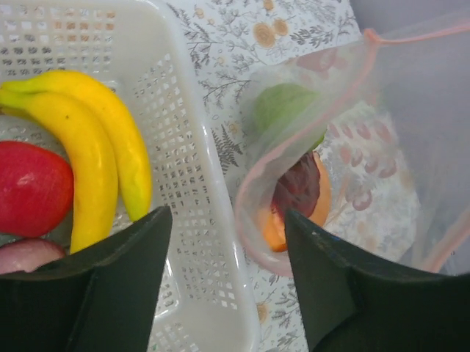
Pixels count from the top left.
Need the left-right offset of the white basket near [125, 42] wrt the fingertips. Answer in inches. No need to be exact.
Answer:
left: 4 in
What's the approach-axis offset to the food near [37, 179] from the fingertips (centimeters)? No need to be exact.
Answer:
5 cm
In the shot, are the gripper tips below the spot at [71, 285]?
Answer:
no
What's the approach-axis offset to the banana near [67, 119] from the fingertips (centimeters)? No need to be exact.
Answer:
10 cm
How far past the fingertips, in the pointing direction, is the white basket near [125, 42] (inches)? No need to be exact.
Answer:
8 in
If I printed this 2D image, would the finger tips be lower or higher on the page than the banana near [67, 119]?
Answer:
lower
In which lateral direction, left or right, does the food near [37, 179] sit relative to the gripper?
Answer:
left
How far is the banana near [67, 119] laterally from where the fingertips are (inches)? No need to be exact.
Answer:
left: 5 in
